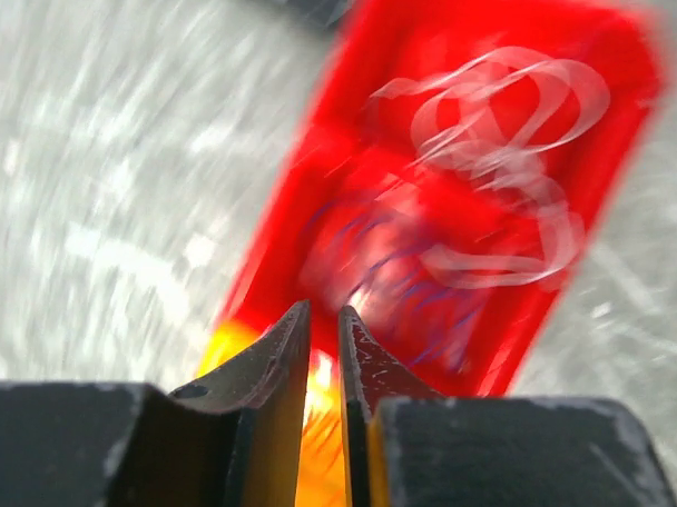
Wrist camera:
Operator: Tell me how far into the scene the spot at pixel [559, 315] sits, measured from the camera. No need to be exact. Tell me briefly.
Robot: Around 29cm.
Operator: What's the range from the camera to the spot at pixel [417, 42]? No need to be exact. Tell me briefly.
Robot: Approximately 30cm.
Operator: Depth of the spot at pixel [394, 58] from the viewer? No need to be exact. Tell me briefly.
Robot: About 30cm.
Operator: What depth does the camera see the spot at pixel [410, 270] at? No need to be exact. Tell me briefly.
Robot: Roughly 31cm from the viewpoint.
Operator: Given the spot at pixel [376, 21] and the spot at pixel [472, 330], return the one farther from the camera. Answer in a sentence.
Robot: I think the spot at pixel [472, 330].
Operator: Compute the norm of the vector from the spot at pixel [410, 270] to the spot at pixel [394, 58]. No need to be exact. Tell me briefly.
Robot: About 15cm.
Operator: Are the camera and the spot at pixel [674, 59] more than 20cm apart?
Robot: yep
